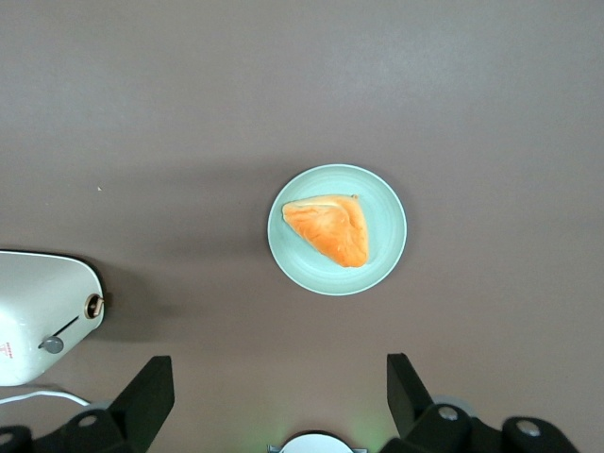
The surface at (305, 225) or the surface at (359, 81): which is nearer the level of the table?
surface at (359, 81)

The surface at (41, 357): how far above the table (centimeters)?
14.2

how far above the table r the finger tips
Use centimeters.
39.2

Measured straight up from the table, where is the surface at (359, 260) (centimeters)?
2.4

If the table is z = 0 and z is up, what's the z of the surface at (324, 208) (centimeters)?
3.1

